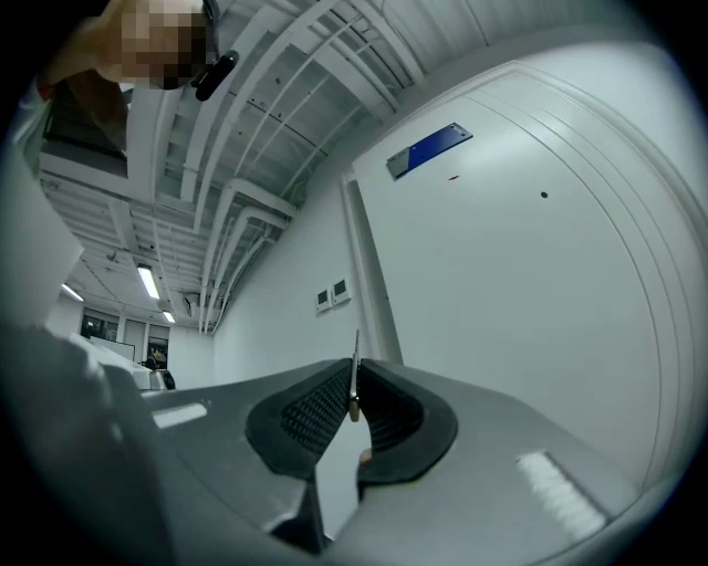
Query: Is the point at (x=308, y=177) nearer than 1.5 m to the camera or not? Reply YES or NO.
Result: YES
Query: Using depth, how far is the point at (x=254, y=283) from the point at (x=308, y=177)? A rough figure will do.
Result: About 1.07 m
Query: Which is closer: the point at (x=339, y=291), the point at (x=427, y=160)?
Result: The point at (x=427, y=160)
Query: Is the point at (x=267, y=313) or the point at (x=254, y=283) the nearer one?
Result: The point at (x=267, y=313)
Query: Need depth of the point at (x=375, y=170) from the camera. A rough figure will do.
Result: About 0.54 m
Query: Tell me how far it is between the point at (x=267, y=313) and the point at (x=493, y=212). A rough figure will do.
Result: About 1.30 m
Query: how far away is the point at (x=493, y=212) from the camera in this shot
A rough figure will do.
Result: About 0.29 m
Query: The point at (x=375, y=170) to the point at (x=427, y=160), how far? A rough figure will do.
Result: About 0.20 m
